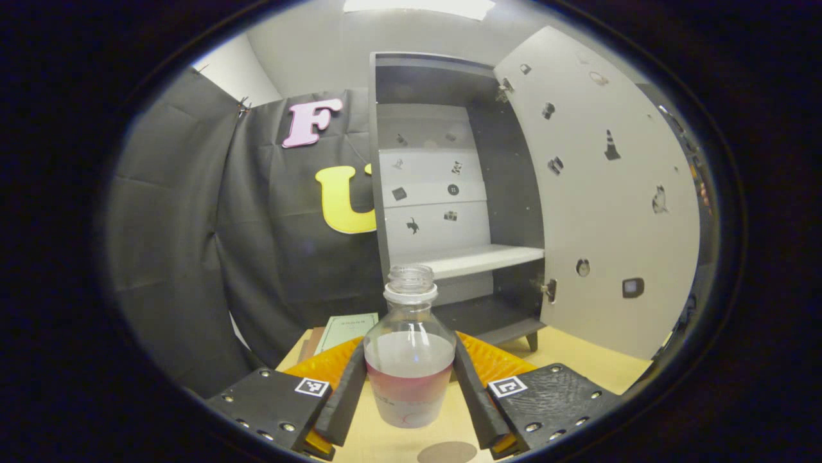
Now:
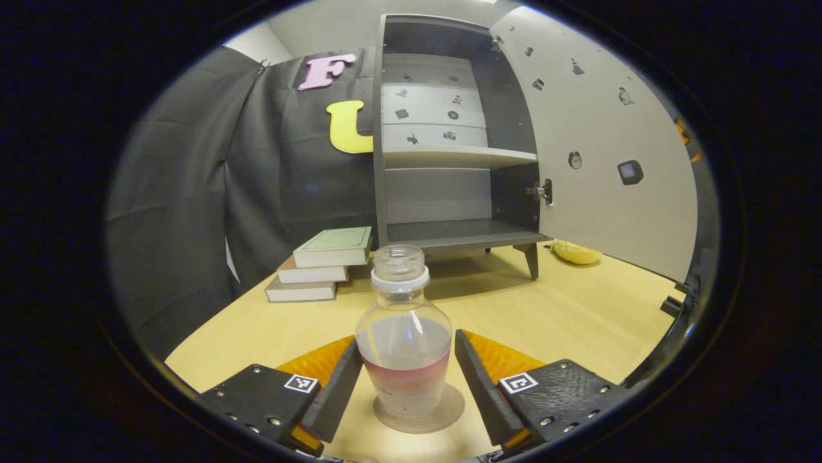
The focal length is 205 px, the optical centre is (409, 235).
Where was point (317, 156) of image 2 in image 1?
[312, 235]
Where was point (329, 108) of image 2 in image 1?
[318, 175]
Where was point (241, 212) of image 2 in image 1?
[240, 289]
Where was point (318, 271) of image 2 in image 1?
hidden
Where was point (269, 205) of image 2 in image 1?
[269, 284]
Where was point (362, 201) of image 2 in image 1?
[364, 282]
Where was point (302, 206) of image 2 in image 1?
[303, 287]
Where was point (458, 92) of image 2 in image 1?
[456, 156]
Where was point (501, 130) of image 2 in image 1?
[504, 209]
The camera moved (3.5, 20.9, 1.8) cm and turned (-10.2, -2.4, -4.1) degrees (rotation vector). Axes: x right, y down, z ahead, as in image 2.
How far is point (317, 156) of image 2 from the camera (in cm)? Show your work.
Same point in image 1: (312, 235)
Lens distortion: too large to triangulate
Estimated depth ≈ 73.0 cm
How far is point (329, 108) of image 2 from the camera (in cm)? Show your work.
Same point in image 1: (318, 175)
Lens distortion: too large to triangulate
Estimated depth ≈ 70.3 cm
